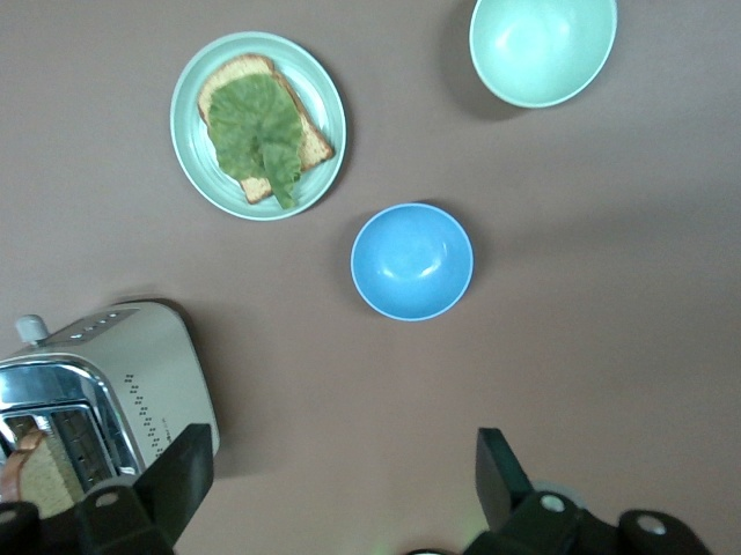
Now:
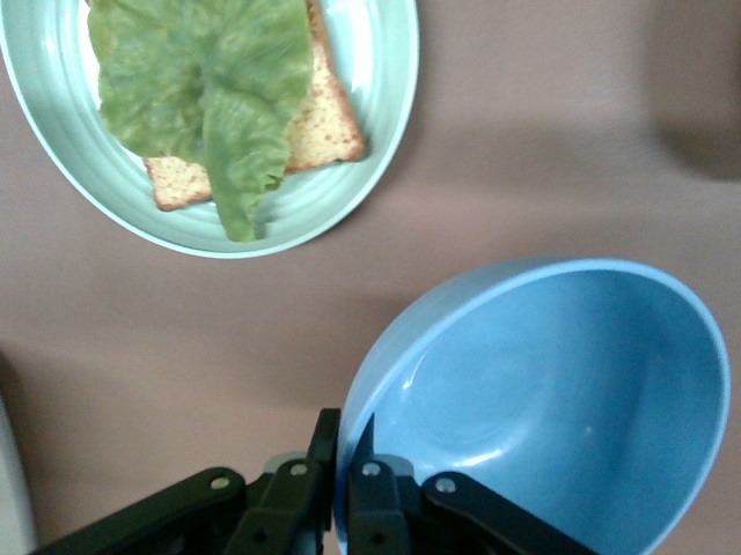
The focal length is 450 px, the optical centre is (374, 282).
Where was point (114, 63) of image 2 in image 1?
[220, 145]
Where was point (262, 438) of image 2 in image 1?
[322, 319]
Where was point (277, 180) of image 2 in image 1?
[298, 175]
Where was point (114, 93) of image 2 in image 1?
[222, 157]
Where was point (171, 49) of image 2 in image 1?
[243, 132]
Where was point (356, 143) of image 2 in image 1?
[327, 150]
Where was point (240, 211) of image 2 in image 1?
[285, 193]
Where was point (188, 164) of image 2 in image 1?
[258, 179]
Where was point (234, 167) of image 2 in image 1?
[279, 173]
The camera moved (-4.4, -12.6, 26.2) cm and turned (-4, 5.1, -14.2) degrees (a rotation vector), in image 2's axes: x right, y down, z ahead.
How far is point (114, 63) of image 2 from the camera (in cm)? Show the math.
Same point in image 1: (220, 145)
Lens distortion: small
Without the rotation = (220, 145) rotated by (4, -5.1, 14.2) degrees = (214, 64)
Shift in x = 214 - 114 = 100 px
Pixels from centre = 214 - 374 = -160 px
Depth = (focal length * move right - pixels from centre * move ahead) / shift = (450 * (-4.4) - (-160) * 26.2) / 100 = (-1980 - (-4192)) / 100 = 2212 / 100 = 22.1 cm
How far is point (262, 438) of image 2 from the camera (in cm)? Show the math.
Same point in image 1: (322, 319)
Lens distortion: small
Without the rotation = (322, 319) rotated by (4, -5.1, 14.2) degrees = (278, 269)
Shift in y = 269 - 438 = -169 px
Pixels from centre = 269 - 282 = -13 px
Depth = (focal length * move down - pixels from centre * move ahead) / shift = (450 * (-12.6) - (-13) * 26.2) / (-169) = (-5670 - (-340.6)) / (-169) = -5329.4 / (-169) = 31.5 cm
